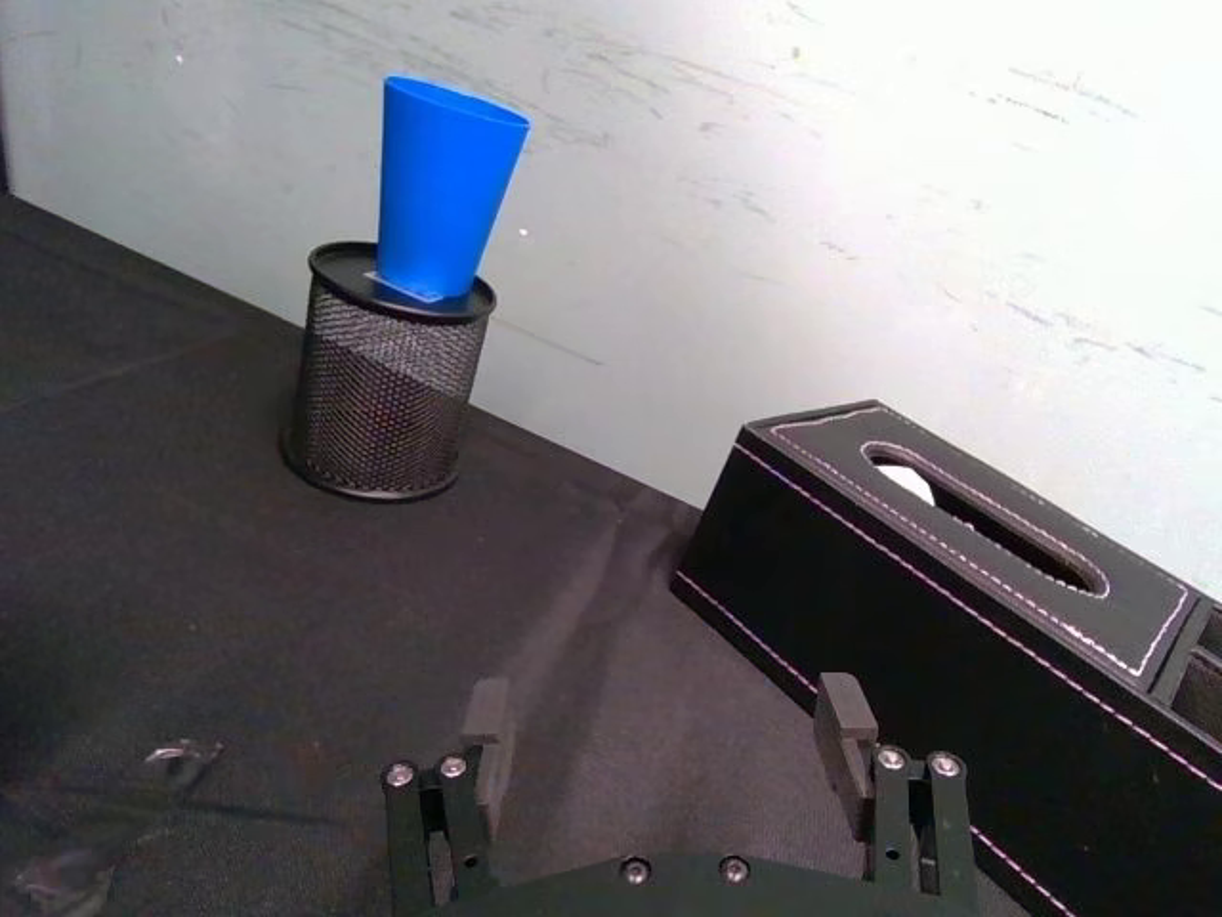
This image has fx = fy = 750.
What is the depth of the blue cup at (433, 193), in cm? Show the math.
Actual size ≈ 5.0 cm
Edge pixels: (382, 178), (497, 213)
Apparent size = √((497 − 382)² + (213 − 178)²) = 120 px
Distance from the camera = focal length × actual size / apparent size = 750 × 5.0 / 120 = 31.2 cm
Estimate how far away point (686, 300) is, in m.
0.662
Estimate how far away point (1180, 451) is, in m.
0.571
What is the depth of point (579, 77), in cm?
62.3
